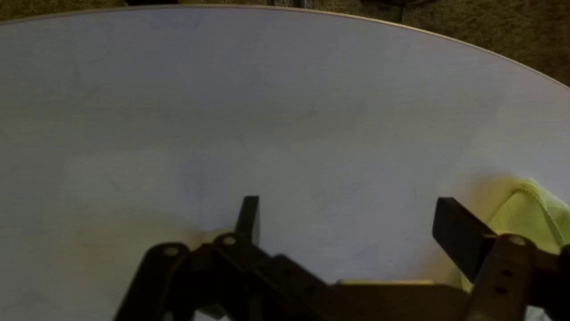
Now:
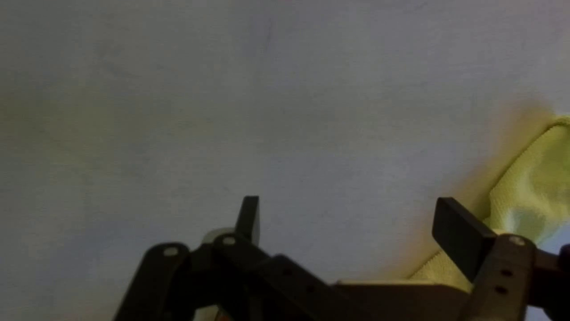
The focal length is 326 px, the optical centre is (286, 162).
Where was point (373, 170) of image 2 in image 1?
[326, 270]
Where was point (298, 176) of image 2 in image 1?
hidden
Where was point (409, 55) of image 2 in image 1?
[332, 169]
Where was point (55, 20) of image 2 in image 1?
[44, 222]
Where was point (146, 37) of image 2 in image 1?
[107, 216]
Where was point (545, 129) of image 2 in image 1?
[510, 193]
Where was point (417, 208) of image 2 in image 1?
hidden
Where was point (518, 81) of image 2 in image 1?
[460, 158]
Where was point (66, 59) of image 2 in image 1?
[54, 245]
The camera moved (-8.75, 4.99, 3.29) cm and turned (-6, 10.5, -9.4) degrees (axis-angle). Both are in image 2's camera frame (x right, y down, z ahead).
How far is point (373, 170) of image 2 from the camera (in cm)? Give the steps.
Match in image 1: (326, 270)
Lens distortion: small
With the camera's turn undone = (326, 270) rotated by (6, -10.5, 9.4) degrees = (251, 233)
Shift in x = 251 - 373 = -122 px
Pixels from centre = 251 - 286 = -35 px
Depth = (focal length * move right - pixels from centre * move ahead) / shift = (326 * (-8.75) - (-35) * 3.29) / (-122) = (-2852.5 - (-115.15)) / (-122) = -2737.35 / (-122) = 22.4 cm
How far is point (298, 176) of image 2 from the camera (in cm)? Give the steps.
Match in image 1: hidden, so can't triangulate
Depth by eye ≈ 20.3 cm
